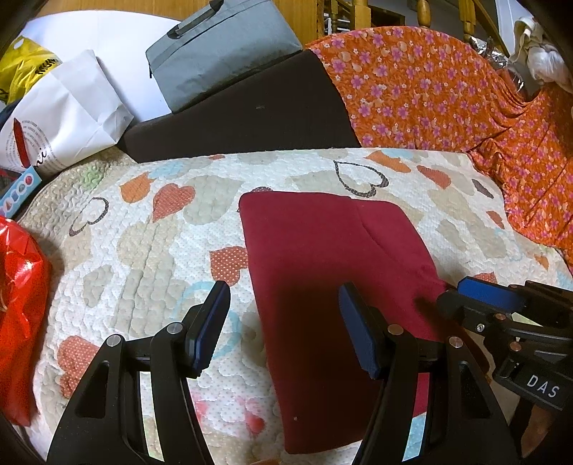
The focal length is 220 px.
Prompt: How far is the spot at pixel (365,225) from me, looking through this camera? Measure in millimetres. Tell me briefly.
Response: About 216 millimetres from the camera.

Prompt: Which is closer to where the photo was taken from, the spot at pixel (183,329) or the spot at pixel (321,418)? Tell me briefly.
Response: Closer: the spot at pixel (183,329)

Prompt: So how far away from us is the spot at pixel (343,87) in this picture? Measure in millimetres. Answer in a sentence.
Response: I'd say 407 millimetres.

